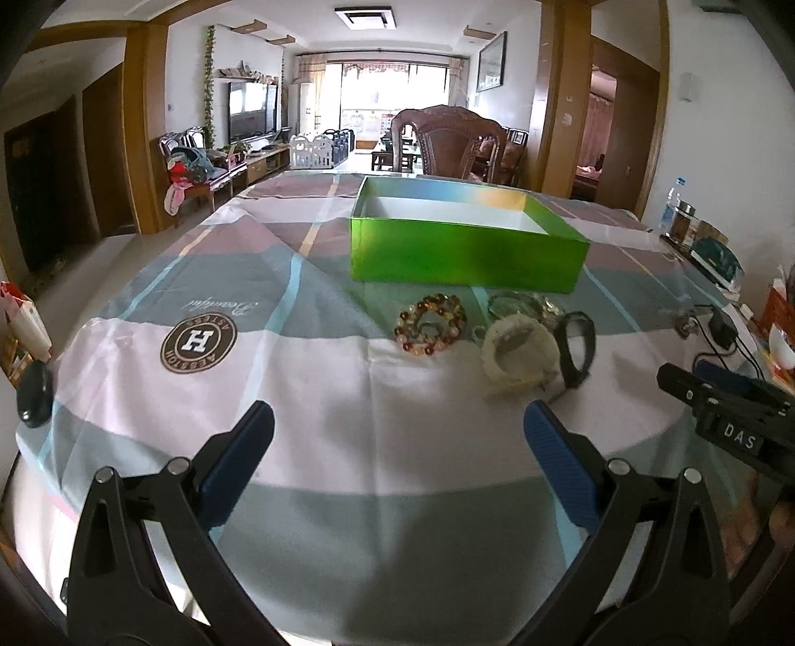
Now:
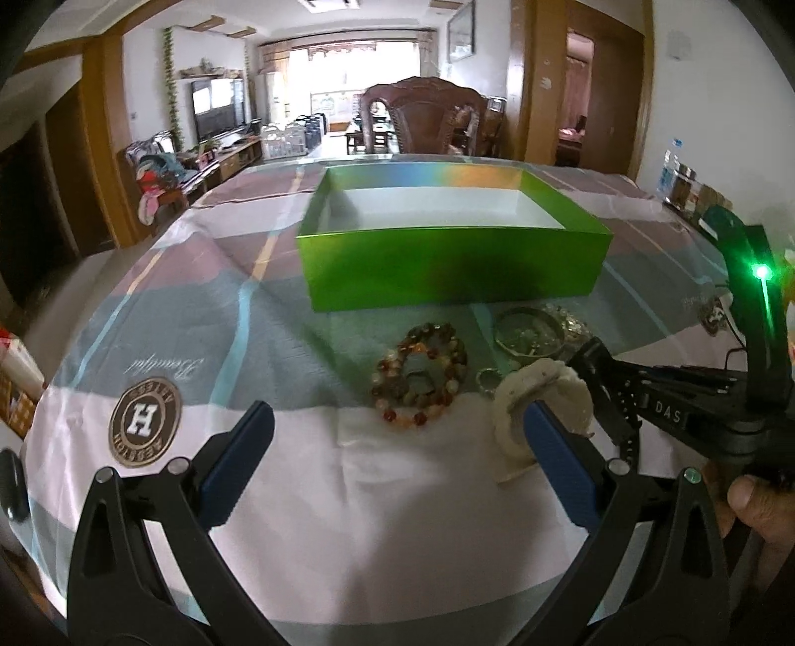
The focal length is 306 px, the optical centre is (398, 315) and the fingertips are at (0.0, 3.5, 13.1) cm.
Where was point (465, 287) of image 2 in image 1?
[470, 273]
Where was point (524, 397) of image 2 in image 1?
[506, 340]
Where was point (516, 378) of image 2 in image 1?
[500, 324]
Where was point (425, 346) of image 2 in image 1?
[436, 306]
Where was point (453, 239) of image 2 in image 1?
[462, 235]
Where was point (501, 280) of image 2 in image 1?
[497, 269]
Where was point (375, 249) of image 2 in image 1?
[403, 237]
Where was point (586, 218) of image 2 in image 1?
[573, 234]
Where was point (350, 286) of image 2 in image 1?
[382, 262]
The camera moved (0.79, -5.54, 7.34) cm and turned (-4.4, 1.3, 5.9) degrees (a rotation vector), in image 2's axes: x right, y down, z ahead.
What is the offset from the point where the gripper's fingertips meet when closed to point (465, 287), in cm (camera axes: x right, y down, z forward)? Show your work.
Same point in image 1: (470, 273)
Lens distortion: small
Without the rotation = (470, 273) rotated by (4.4, -1.3, -5.9) degrees = (458, 242)
Shift in y = 242 - 287 = -45 px
Pixels from centre = 242 - 315 = -73 px
Depth = (focal length · move down - pixels from centre · move ahead) / shift = (306 · (-5.54) - (-73) · 7.34) / (-45) = (-1695.24 - (-535.82)) / (-45) = -1159.42 / (-45) = 25.8 cm
Right of the camera ≈ 5.8 cm
Down from the camera ≈ -2.4 cm
From the fingertips = (right, down, depth) - fingertips = (5.8, -2.4, 25.8) - (0.0, 3.5, 13.1) = (5.8, -5.9, 12.7) cm
Between the fingers? no
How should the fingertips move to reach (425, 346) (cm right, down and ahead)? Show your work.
Same point in image 1: (436, 306)
Lens distortion: small
Without the rotation = (436, 306) rotated by (4.4, -1.3, -5.9) degrees = (427, 279)
Shift in y = 279 - 346 = -67 px
Pixels from centre = 279 - 315 = -36 px
Depth = (focal length · move down - pixels from centre · move ahead) / shift = (306 · (-5.54) - (-36) · 7.34) / (-67) = (-1695.24 - (-264.24)) / (-67) = -1431 / (-67) = 21.4 cm
Right of the camera = (x - centre x) · depth / focal length = (425 - 398) · 21.4 / 306 = 1.9 cm
Down from the camera = (y - centre y) · depth / focal length = (346 - 315) · 21.4 / 306 = 2.2 cm
From the fingertips = (right, down, depth) - fingertips = (1.9, 2.2, 21.4) - (0.0, 3.5, 13.1) = (1.9, -1.3, 8.3) cm
Between the fingers? no
